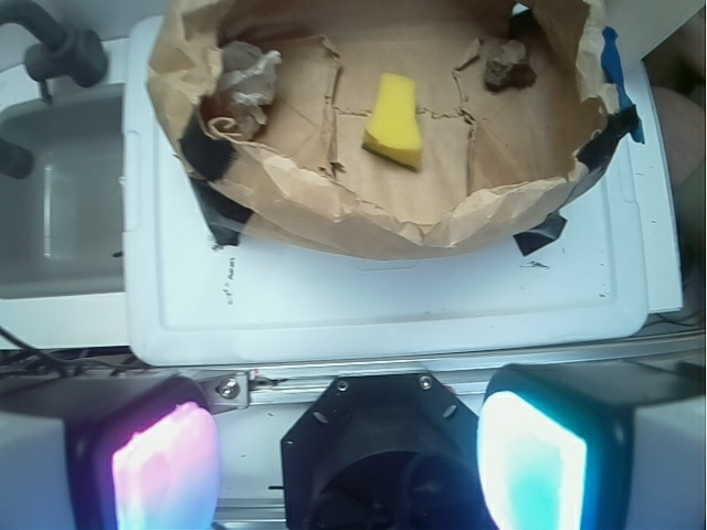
Prompt: Find the depth of the white board.
Response: 11 inches.

Prompt: teleop here, will the green sponge fit between the pads at 0.8 inches open?
Response: Nope.

Prompt: Please determine how far apart the green sponge located at (394, 119) and the white board located at (387, 298) are.
Response: 5 inches.

